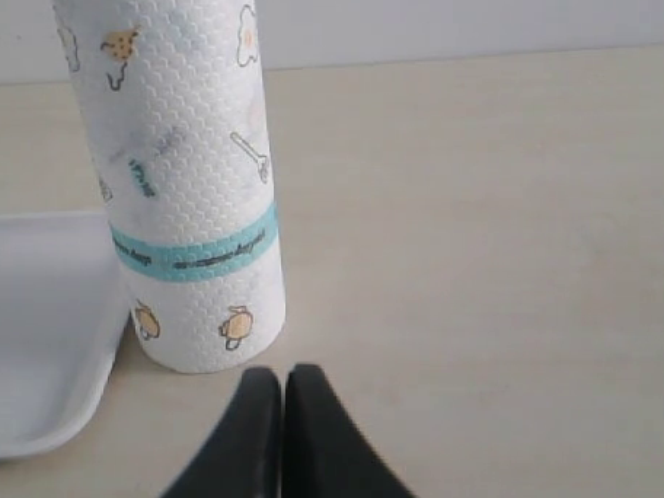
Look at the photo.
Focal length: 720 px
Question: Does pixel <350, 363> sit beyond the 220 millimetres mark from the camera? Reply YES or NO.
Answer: YES

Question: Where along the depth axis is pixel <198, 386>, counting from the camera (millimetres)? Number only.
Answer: 355

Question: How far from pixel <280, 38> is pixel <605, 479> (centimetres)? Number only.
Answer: 48.1

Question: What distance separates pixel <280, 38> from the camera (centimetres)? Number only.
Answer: 65.5

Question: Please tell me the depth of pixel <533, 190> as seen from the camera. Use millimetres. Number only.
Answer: 477

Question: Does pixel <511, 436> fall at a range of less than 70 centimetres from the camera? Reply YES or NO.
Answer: YES

